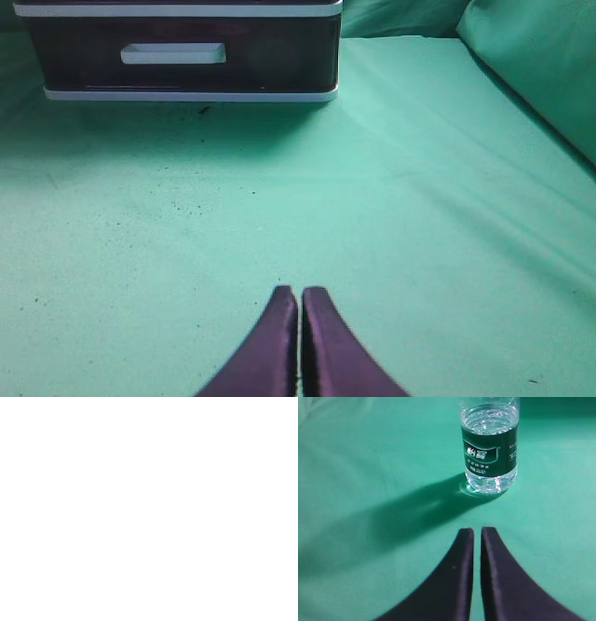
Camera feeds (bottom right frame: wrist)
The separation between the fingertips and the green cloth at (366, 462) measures 0.313 metres.
